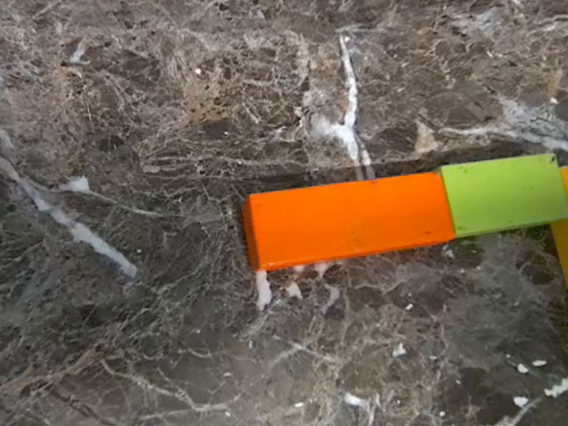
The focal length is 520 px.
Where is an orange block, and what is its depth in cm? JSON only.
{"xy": [353, 219], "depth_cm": 21.8}
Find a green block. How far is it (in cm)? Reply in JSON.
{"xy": [503, 192], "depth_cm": 23.3}
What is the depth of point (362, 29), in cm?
25.6
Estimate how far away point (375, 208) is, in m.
0.22
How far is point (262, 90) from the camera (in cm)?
23.9
